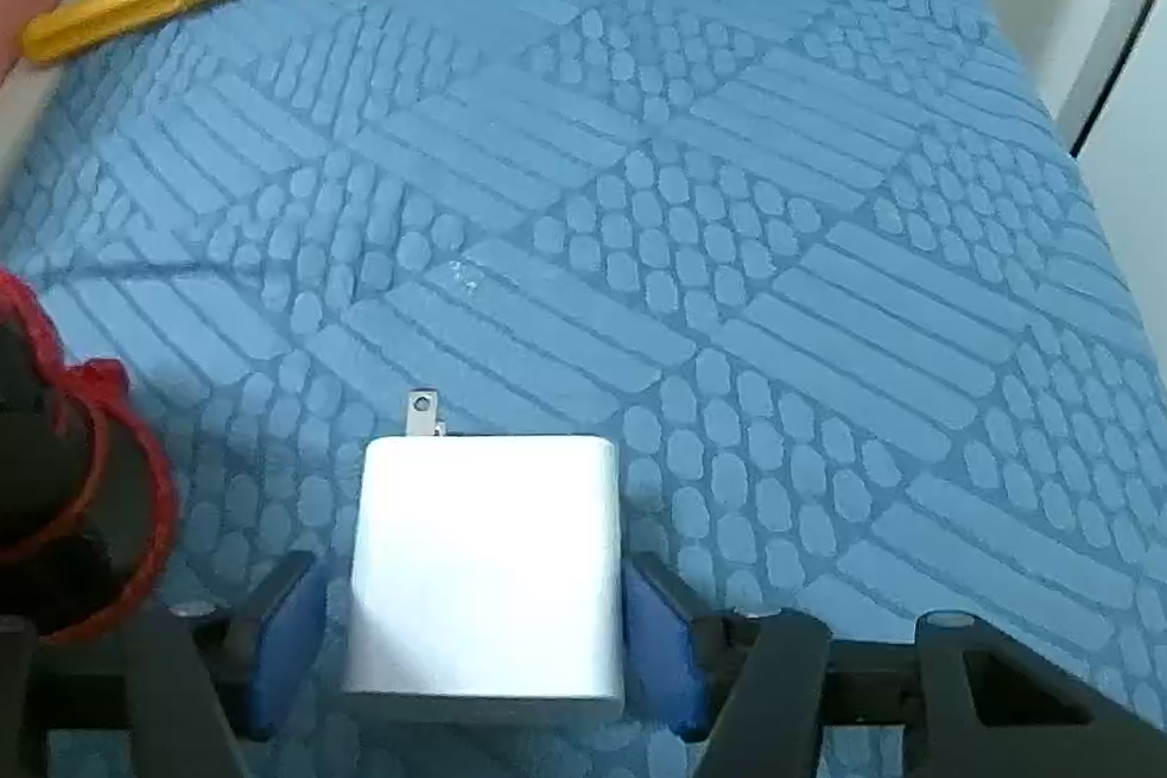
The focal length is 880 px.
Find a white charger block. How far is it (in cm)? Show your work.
Position in the image: (486, 564)
Edge pixels: (351, 569), (621, 572)
Span in the image = √((621 - 351)² + (572 - 569)²) = 270 px
Physical span ≈ 4.3 cm
Depth = focal length · physical span / span in the image = 880 · 4.3 / 270 = 14.0 cm
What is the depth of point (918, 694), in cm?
7.4
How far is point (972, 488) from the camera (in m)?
0.192
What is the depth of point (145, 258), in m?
0.250
